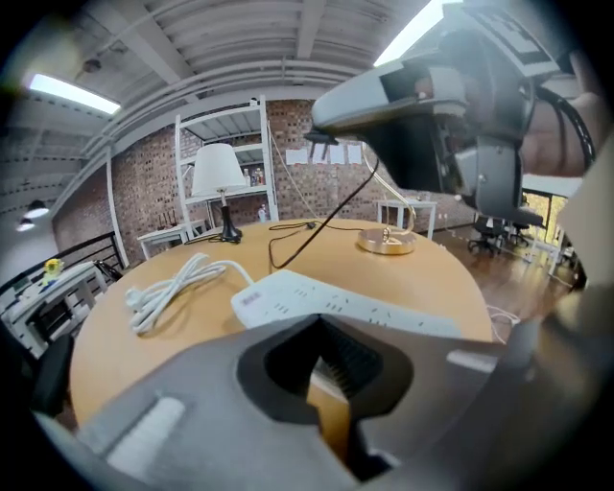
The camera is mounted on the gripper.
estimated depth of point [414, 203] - 167.4 cm
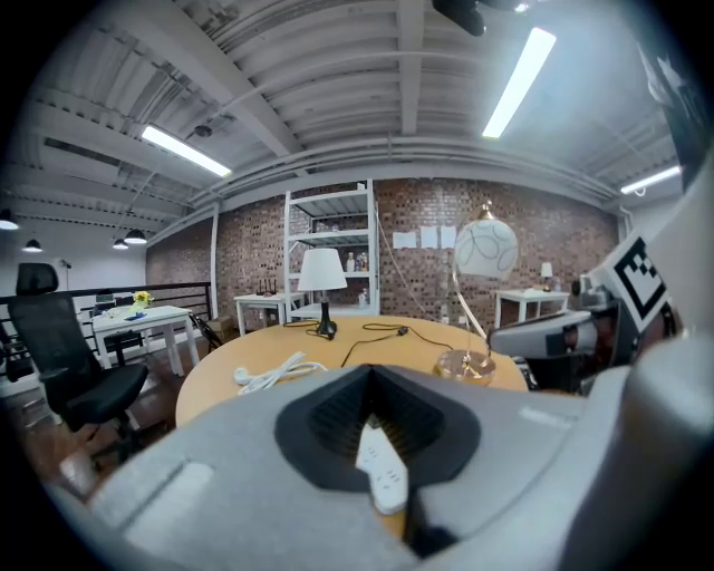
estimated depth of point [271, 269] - 222.1 cm
